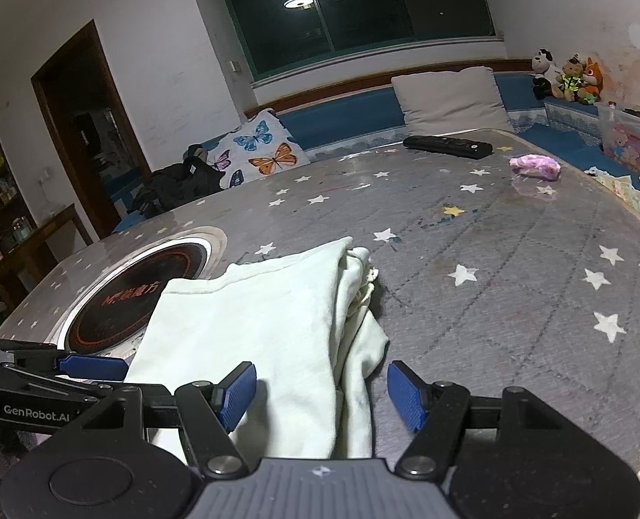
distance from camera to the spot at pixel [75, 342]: 32.4 cm
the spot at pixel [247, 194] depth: 57.1 cm
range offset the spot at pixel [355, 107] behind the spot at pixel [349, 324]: 158.5 cm
